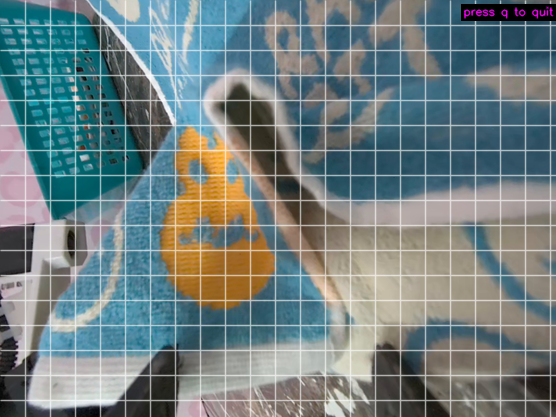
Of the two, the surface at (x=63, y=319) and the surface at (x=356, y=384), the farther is the surface at (x=356, y=384).
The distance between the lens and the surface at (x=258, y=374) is four inches.
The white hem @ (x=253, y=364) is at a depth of four inches.
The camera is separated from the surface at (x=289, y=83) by four inches.
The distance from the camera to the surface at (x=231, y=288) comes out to four inches.
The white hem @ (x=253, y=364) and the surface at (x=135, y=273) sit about two inches from each other.
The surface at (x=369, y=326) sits four inches from the camera.
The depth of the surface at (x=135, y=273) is four inches.
